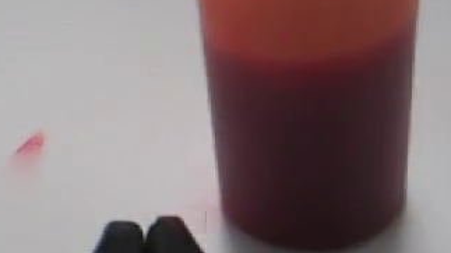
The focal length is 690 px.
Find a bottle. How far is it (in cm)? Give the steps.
Location: (307, 18)
Endpoints: (201, 29), (415, 29)
Apparent size = 415 - 201 = 214 px
Real size ≈ 6.4 cm
Distance = focal length · real size / apparent size = 690 · 6.4 / 214 = 20.6 cm
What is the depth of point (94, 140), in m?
0.322
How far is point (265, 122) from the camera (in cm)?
21.7
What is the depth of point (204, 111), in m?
0.326
